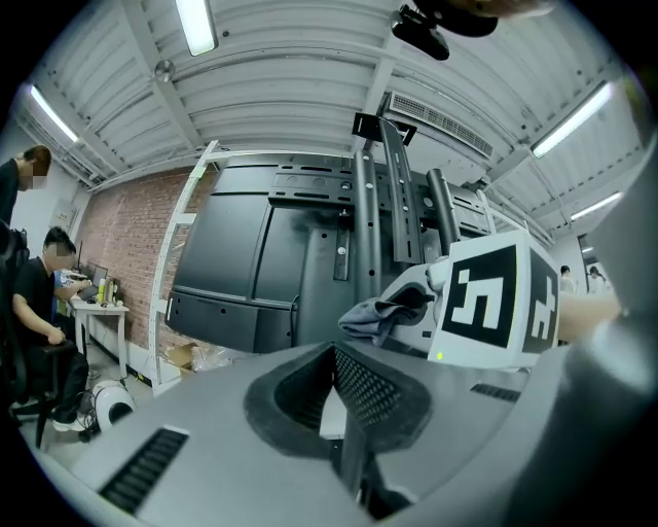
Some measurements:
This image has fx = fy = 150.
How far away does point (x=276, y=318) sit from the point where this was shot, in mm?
324 mm.
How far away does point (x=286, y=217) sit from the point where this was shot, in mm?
416 mm.
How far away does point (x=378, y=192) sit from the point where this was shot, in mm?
359 mm.
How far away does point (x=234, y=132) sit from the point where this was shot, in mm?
1399 mm.
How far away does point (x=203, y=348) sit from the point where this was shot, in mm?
514 mm.
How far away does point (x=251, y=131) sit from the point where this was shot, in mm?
1414 mm.
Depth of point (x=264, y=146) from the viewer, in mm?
1625 mm.
